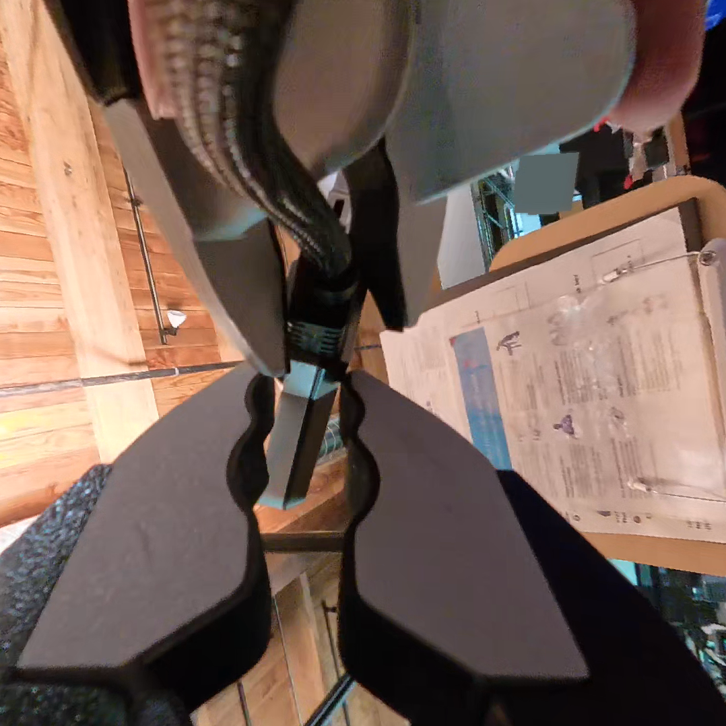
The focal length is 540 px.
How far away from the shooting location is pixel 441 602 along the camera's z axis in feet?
0.227

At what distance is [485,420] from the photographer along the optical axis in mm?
669

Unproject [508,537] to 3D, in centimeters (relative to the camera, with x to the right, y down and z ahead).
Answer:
(2.1, 2.6, 8.0)

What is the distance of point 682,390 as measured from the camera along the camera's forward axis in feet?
1.618

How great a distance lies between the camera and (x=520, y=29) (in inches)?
4.14

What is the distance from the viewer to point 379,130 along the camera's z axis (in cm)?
7.5

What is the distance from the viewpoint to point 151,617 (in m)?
0.063

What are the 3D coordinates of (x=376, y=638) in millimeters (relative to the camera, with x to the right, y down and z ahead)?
(1, 36, 67)

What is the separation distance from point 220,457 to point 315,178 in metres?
0.048

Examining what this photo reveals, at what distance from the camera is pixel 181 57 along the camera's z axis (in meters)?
0.065

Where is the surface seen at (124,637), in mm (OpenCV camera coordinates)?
(-29, 34, 60)

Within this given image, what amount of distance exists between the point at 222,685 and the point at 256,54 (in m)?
0.078

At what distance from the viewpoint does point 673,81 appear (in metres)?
0.118

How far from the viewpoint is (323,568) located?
471.0 centimetres
